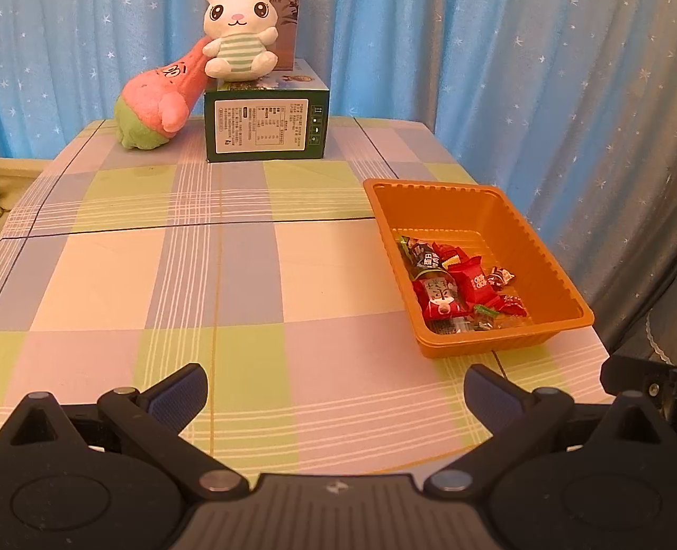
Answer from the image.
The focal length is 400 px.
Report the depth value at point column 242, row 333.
It's about 38.8 centimeters away.
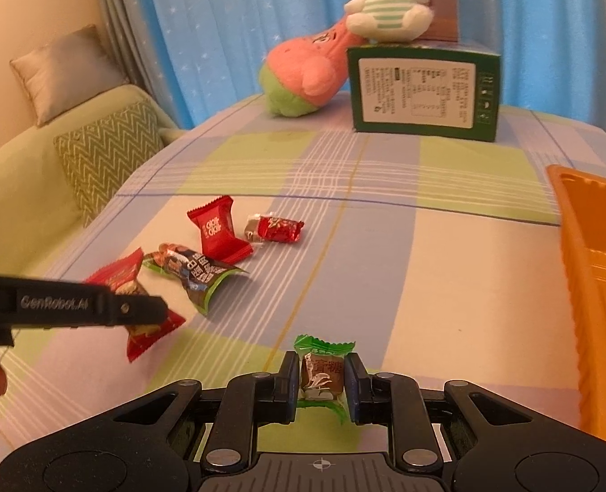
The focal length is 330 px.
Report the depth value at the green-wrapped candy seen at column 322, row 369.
It's about 12.6 centimeters away.
